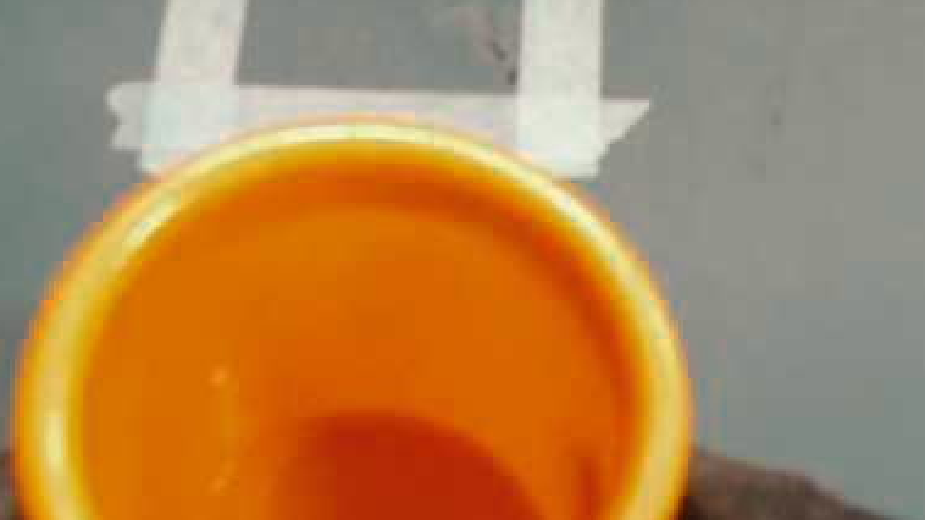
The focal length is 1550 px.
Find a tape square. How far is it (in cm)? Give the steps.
Position in the image: (369, 1)
Endpoints: (168, 3), (602, 8)
Apparent size = √((602 - 168)² + (8 - 3)²) = 434 px
Real size ≈ 6.1 cm
Distance = focal length · real size / apparent size = 1550 · 6.1 / 434 = 21.8 cm
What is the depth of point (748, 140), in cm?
20.4
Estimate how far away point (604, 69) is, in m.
0.211
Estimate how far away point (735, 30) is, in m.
0.213
